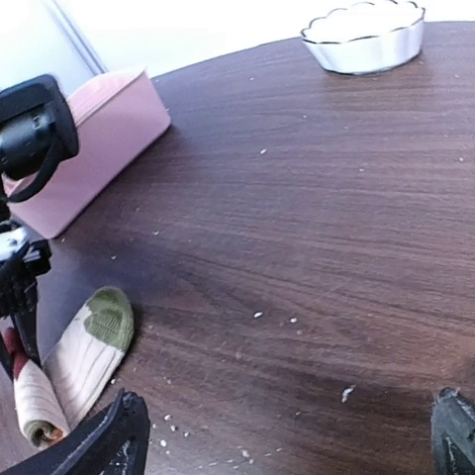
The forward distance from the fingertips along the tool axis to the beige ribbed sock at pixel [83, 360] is 8 centimetres.
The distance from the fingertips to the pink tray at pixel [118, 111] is 36 centimetres.
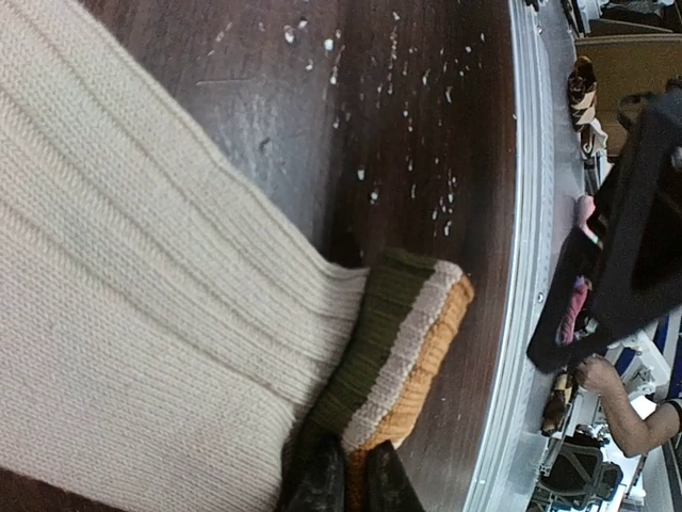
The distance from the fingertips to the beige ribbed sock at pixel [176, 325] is 6 centimetres.
